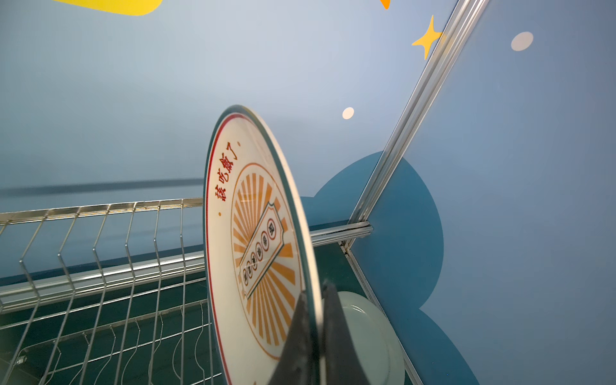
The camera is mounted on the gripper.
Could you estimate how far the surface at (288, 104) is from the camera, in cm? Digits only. 38.7
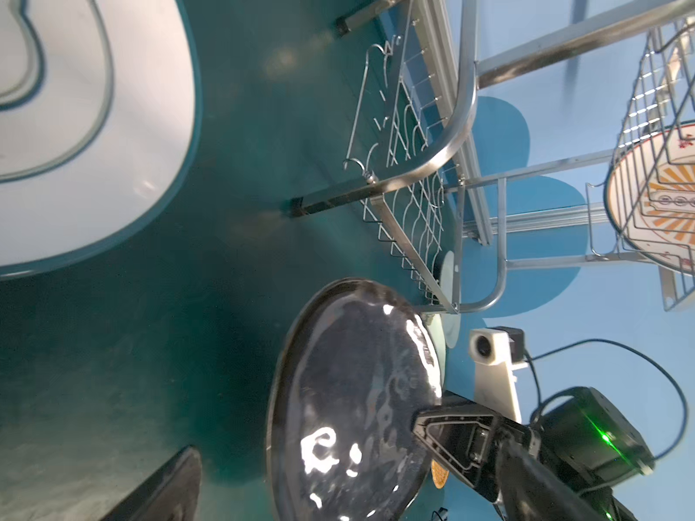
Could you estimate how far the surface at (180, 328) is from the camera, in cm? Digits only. 17.4
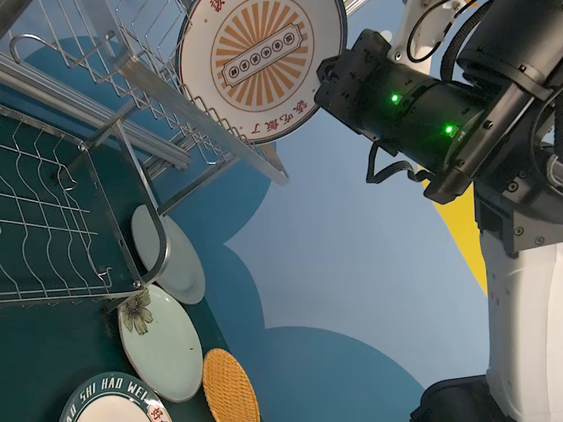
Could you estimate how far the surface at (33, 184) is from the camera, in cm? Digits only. 50.4
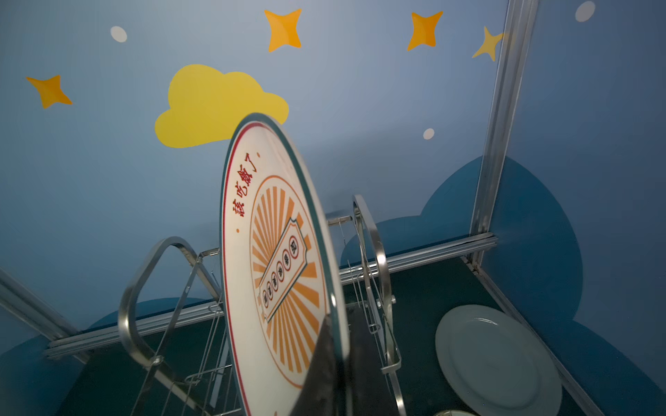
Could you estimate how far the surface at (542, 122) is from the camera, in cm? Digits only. 46.7
